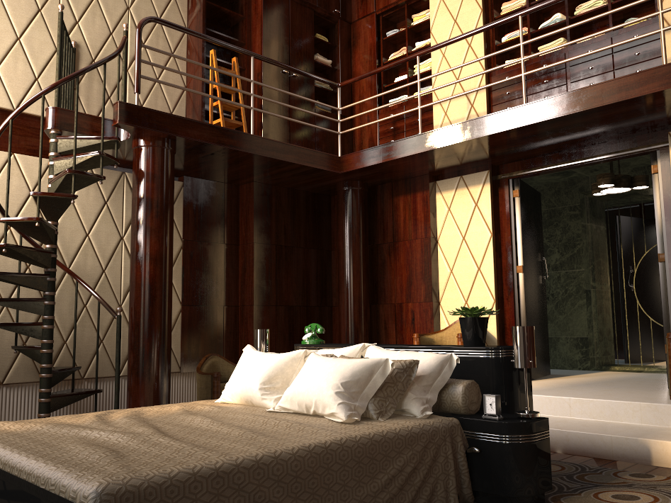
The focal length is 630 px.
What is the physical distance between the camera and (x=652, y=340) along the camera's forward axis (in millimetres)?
6340

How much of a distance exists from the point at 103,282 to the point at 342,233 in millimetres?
2262

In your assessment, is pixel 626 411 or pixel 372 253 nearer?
pixel 626 411

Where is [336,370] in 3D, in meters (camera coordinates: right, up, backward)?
(0.00, -0.51, -2.70)

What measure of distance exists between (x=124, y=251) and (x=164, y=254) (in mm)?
963

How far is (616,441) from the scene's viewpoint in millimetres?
3506

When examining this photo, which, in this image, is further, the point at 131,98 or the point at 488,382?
the point at 131,98

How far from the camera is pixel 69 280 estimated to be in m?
5.11

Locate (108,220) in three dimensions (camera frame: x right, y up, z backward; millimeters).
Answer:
(-1936, 263, -5387)

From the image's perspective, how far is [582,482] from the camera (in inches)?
119

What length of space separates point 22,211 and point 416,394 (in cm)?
363

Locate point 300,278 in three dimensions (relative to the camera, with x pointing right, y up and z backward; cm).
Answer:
(-36, -28, -652)

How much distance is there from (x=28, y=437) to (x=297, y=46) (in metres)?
5.10

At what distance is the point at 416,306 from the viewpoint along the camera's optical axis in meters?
5.99

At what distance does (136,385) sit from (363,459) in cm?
273

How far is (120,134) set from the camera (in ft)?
15.9

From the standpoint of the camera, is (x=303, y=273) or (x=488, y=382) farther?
(x=303, y=273)

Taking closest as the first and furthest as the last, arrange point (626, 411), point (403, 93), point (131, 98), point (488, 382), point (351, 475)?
point (351, 475)
point (488, 382)
point (626, 411)
point (131, 98)
point (403, 93)

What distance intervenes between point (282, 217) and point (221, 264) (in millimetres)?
793

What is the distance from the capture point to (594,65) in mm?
5057

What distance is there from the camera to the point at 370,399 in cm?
268

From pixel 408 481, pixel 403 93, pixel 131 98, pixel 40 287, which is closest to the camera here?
pixel 408 481

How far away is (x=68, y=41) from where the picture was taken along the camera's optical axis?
196 inches
